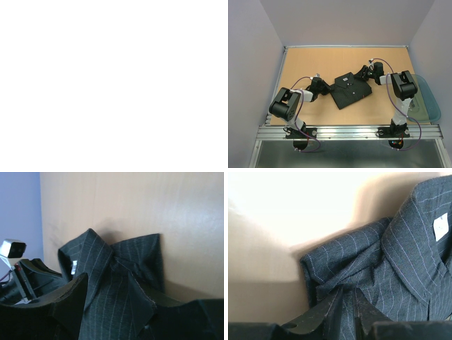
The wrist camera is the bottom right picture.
**Question:** Which has the lower depth value, the shirt near <409, 263> or point <373, 308>?
(A) point <373, 308>
(B) the shirt near <409, 263>
**Answer:** A

**Question:** Report the depth value at point <326, 265>.
(A) 91 millimetres
(B) 189 millimetres
(C) 131 millimetres
**Answer:** C

**Question:** Where along the depth axis is point <408, 175>, counting from the camera?
(A) 127 millimetres
(B) 277 millimetres
(C) 188 millimetres
**Answer:** C

**Question:** Is the separation between point <427, 201> and the camera under 260 millimetres?
(A) No
(B) Yes
**Answer:** B

**Question:** What distance separates point <370, 190> from the camera?
(A) 19 millimetres
(B) 78 millimetres
(C) 38 millimetres
(D) 157 millimetres
**Answer:** D

**Question:** What's the distance to point <376, 205> from the camera position?
(A) 167 millimetres
(B) 97 millimetres
**Answer:** A

**Question:** Straight-line distance, point <416, 296> to point <373, 308>?
(A) 114 millimetres
(B) 168 millimetres
**Answer:** A

